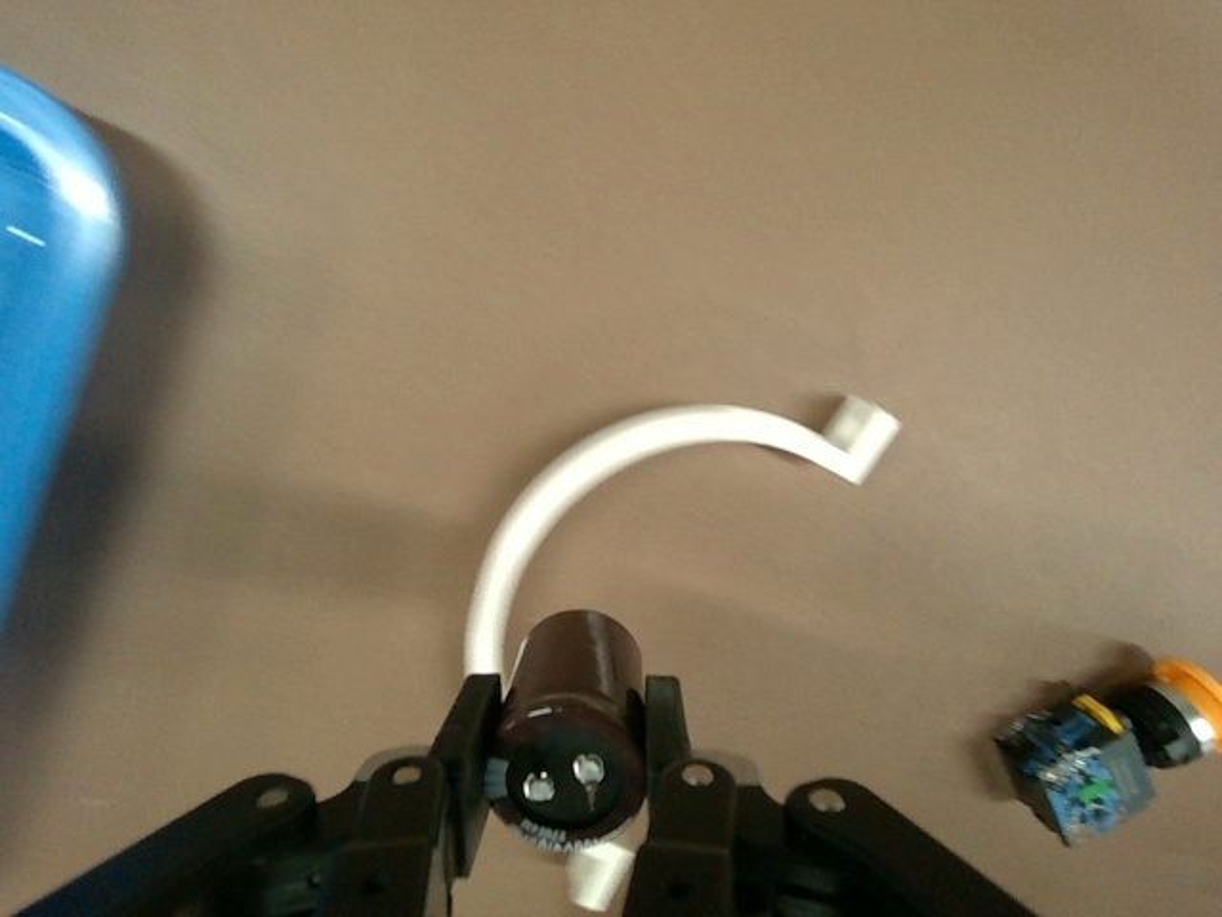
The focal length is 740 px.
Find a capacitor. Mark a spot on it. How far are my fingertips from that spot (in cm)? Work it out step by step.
Where the fingertips would meet: pixel (570, 746), depth ≈ 16.4 cm
Capacitor: pixel (566, 765), depth ≈ 13.1 cm
Forward = object depth − fingertip depth = 13.1 − 16.4 = -3.3 cm
Right of the fingertips ≈ 0.1 cm
Down from the fingertips ≈ -0.9 cm
Total distance = √(forward² + right² + down²) = √((-3.3)² + 0.1² + (-0.9)²) = 3.4 cm
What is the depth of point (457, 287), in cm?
23.6
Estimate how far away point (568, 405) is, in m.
0.24
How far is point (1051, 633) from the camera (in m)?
0.28
